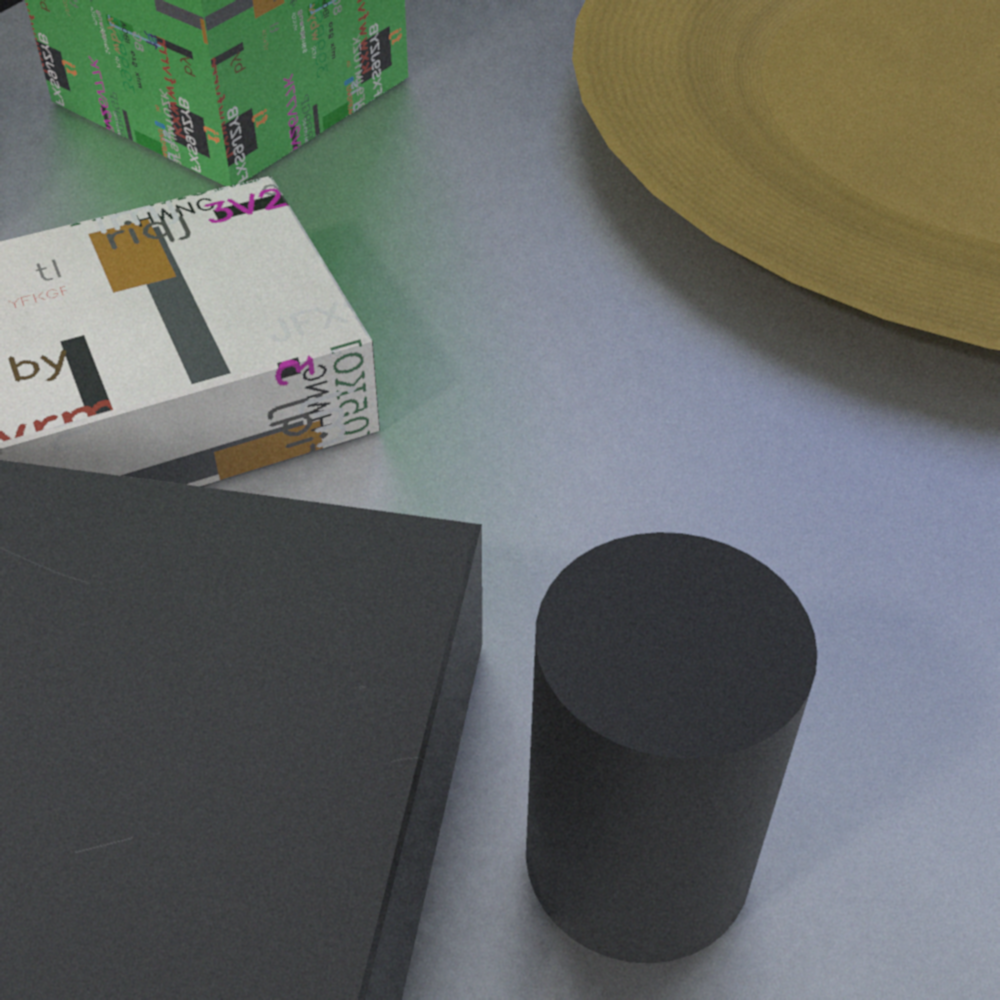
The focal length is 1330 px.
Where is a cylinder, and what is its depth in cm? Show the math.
Position in the image: (660, 739)
Edges: (532, 708), (780, 785)
Size in the image = sqrt((780 - 532)^2 + (785 - 708)^2) = 260 px
Physical size: about 3.6 cm
Distance = focal length * physical size / size in the image = 1330 * 3.6 / 260 = 18.4 cm
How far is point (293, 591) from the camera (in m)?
0.22
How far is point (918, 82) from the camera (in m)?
0.39
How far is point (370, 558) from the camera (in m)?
0.22
